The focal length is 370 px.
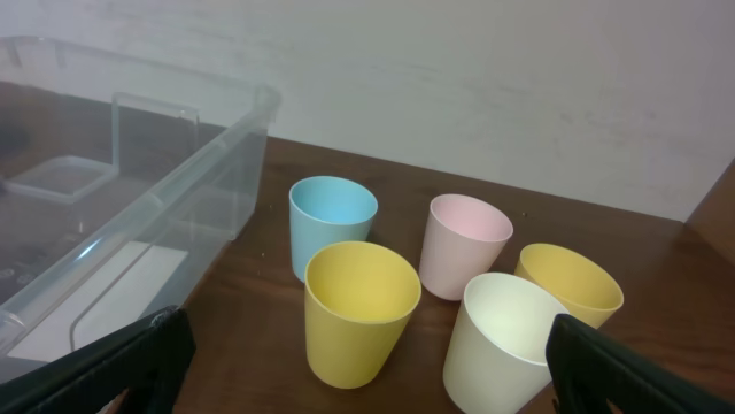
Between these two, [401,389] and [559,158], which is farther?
[559,158]

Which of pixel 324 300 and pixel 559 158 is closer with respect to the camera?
pixel 324 300

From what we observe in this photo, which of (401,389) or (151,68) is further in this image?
(151,68)

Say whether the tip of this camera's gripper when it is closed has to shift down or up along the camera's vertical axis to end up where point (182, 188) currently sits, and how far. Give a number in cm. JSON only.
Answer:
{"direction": "up", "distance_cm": 4.5}

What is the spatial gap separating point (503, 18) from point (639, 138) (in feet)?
0.934

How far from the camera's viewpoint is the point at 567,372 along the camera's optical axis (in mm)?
84

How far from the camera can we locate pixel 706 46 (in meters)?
0.499

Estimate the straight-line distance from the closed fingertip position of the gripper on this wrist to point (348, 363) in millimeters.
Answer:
159

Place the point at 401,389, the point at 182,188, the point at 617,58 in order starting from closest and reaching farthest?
the point at 182,188 < the point at 401,389 < the point at 617,58

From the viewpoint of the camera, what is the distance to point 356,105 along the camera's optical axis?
0.571 metres

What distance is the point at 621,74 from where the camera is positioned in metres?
0.521

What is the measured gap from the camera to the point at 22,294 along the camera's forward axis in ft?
0.431

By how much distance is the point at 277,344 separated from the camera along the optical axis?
0.926ft

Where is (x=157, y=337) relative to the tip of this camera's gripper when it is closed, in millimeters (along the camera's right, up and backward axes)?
(-46, 6, 13)

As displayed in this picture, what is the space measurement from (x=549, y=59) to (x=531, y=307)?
39.8cm

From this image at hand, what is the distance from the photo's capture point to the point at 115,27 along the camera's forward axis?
0.537 meters

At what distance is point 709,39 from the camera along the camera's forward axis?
49.5 centimetres

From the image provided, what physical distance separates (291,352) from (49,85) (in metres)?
0.370

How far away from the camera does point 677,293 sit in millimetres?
445

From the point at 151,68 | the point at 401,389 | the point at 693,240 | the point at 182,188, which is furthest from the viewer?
the point at 693,240

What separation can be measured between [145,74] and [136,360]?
14.95 inches

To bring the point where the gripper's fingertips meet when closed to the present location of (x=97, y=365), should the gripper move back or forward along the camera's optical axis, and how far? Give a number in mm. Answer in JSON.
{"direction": "back", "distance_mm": 28}

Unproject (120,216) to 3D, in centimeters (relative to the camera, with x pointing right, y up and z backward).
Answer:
(-11.2, -0.5, -16.9)

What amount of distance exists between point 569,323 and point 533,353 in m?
0.213

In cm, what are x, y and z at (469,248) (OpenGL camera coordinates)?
(8.8, -3.7, -31.3)

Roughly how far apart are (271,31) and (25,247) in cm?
38.6

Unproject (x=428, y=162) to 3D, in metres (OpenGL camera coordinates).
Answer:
(0.106, 0.070, -0.612)
